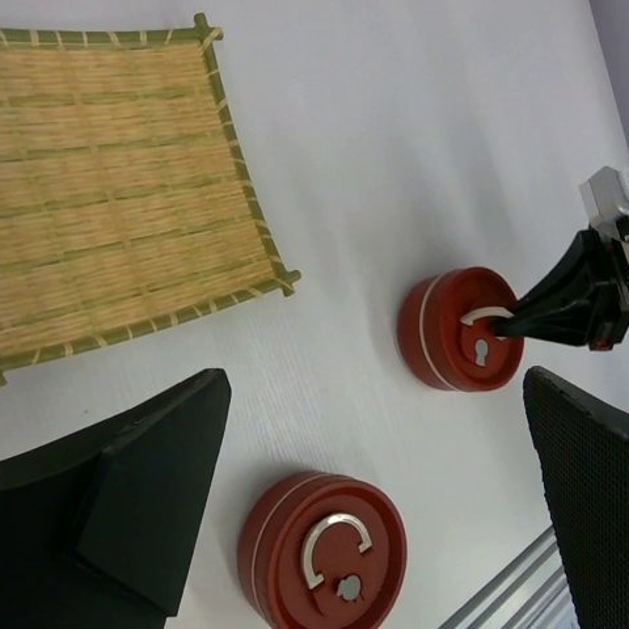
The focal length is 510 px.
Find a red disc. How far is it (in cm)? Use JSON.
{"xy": [323, 557], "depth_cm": 35.1}
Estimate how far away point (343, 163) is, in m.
0.478
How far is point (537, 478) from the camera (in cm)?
58.7
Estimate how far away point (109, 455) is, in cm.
8.7
